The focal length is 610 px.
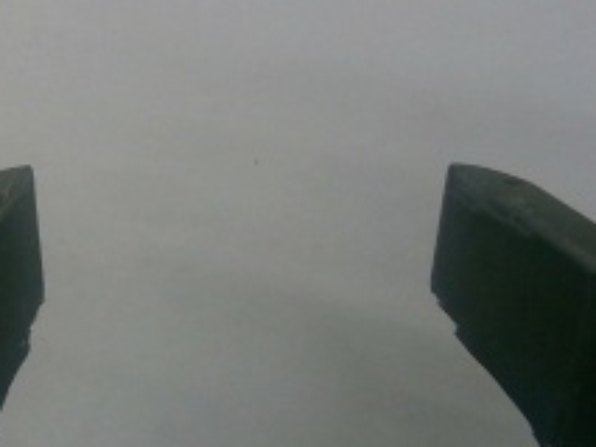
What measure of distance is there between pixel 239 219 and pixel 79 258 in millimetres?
40

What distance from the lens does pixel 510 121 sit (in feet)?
0.541

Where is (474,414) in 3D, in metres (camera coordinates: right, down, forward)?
(0.034, 0.038, 0.130)

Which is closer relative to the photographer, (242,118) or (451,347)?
(451,347)

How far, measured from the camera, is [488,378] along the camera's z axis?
0.439 feet

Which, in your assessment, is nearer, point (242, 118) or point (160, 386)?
point (160, 386)

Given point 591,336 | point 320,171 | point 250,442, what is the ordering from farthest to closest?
point 320,171
point 250,442
point 591,336

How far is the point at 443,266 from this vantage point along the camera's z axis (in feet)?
0.338

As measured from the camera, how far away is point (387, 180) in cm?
15.5

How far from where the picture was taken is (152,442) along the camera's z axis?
0.404 feet

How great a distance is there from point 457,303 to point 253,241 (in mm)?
58

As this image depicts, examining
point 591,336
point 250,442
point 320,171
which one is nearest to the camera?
point 591,336

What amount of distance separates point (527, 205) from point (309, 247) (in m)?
0.062

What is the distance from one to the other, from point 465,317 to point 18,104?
131mm

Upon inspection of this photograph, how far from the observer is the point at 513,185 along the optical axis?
3.87 inches

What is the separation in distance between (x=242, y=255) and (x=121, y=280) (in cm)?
2.9

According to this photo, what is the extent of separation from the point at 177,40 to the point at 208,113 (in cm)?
2.9

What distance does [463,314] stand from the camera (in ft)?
0.327

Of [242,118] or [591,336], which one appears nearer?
[591,336]

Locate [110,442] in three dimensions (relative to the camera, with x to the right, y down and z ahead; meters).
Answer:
(-0.039, 0.046, 0.123)

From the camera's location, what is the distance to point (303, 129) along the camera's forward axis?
161 millimetres

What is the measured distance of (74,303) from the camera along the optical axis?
0.136m

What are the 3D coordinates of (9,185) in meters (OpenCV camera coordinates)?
(-0.044, -0.006, 0.087)
